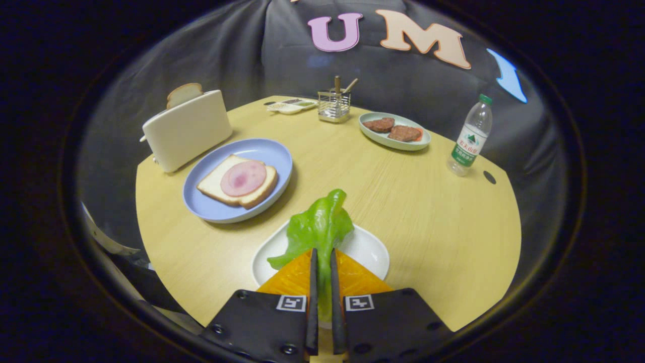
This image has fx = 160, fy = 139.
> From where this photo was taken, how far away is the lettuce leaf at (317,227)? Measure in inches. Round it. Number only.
6
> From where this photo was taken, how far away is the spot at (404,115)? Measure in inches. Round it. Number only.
22
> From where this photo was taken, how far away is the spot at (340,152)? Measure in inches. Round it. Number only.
14
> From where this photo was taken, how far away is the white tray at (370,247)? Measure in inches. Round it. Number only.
8
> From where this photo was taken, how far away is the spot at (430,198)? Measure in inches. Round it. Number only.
10
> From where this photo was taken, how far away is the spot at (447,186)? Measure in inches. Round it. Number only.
11
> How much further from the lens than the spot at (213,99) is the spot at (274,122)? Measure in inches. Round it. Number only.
8
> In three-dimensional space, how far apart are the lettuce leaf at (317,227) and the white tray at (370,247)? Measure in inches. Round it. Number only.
4
